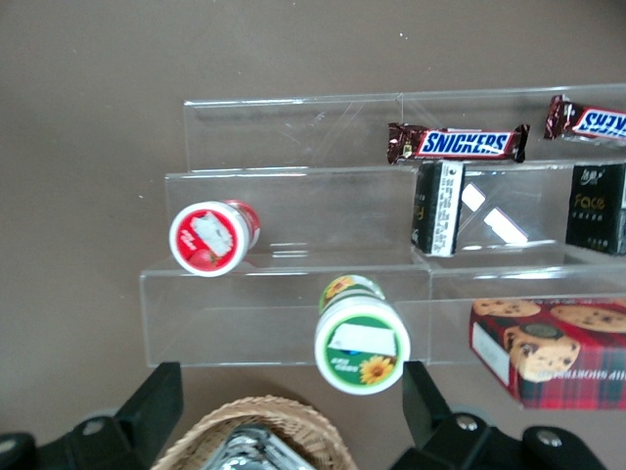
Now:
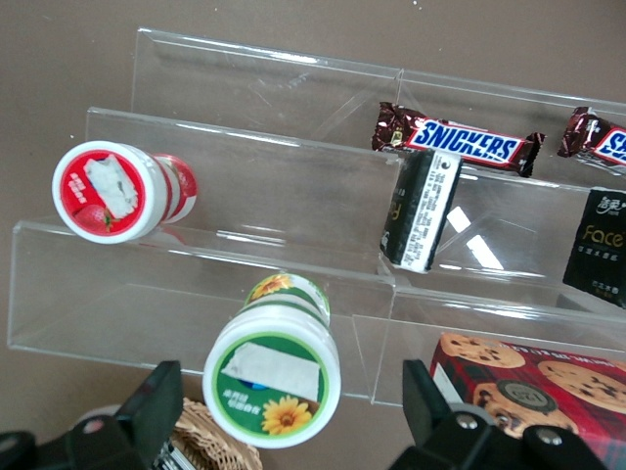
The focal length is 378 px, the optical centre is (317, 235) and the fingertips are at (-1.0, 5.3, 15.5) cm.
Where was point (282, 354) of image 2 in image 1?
[367, 327]
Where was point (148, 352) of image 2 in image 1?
[252, 353]
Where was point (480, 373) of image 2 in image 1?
[506, 322]
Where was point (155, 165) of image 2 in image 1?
[238, 213]
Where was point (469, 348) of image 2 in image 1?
[495, 307]
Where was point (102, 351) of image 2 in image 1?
[217, 358]
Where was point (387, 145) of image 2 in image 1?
[401, 157]
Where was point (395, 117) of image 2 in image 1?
[403, 134]
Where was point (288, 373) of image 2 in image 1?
[372, 340]
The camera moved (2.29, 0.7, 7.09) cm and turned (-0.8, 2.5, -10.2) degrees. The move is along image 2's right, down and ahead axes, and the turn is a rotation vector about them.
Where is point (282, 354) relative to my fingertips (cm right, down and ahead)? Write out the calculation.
Match in image 1: (367, 327)
Lens distortion: small
With the camera's turn undone = (367, 327) rotated by (0.8, -2.5, 10.2) degrees = (334, 327)
Parallax in x = 334 - 282 = 52 px
Pixels from centre = 334 - 317 = 17 px
Depth = (focal length · move right - pixels from centre · move ahead) / parallax = (378 · 2.29 - 17 · 7.09) / 52 = (865.62 - 120.53) / 52 = 745.09 / 52 = 14.3 cm
Right of the camera = (x - centre x) · depth / focal length = (282 - 317) · 14.3 / 378 = -1.3 cm
Down from the camera = (y - centre y) · depth / focal length = (354 - 235) · 14.3 / 378 = 4.5 cm
Offset = (right, down, depth) - fingertips = (-1.3, 4.5, 14.3) - (-1.0, 5.3, 15.5) = (-0.3, -0.8, -1.2) cm
If I closed now, would that point be between the fingertips? yes
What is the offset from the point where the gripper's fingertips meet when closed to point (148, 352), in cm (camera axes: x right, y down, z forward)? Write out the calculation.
Match in image 1: (252, 353)
Lens distortion: small
With the camera's turn undone = (252, 353) rotated by (0.8, -2.5, 10.2) degrees = (216, 333)
Parallax in x = 216 - 148 = 68 px
Pixels from centre = 216 - 317 = -101 px
Depth = (focal length · move right - pixels from centre · move ahead) / parallax = (378 · 2.29 - (-101) · 7.09) / 68 = (865.62 - (-716.09)) / 68 = 1581.71 / 68 = 23.3 cm
Right of the camera ≈ -10.5 cm
Down from the camera ≈ 7.3 cm
Offset = (right, down, depth) - fingertips = (-10.5, 7.3, 23.3) - (-1.0, 5.3, 15.5) = (-9.5, 2.0, 7.8) cm
If I closed now, would that point be between the fingertips? no
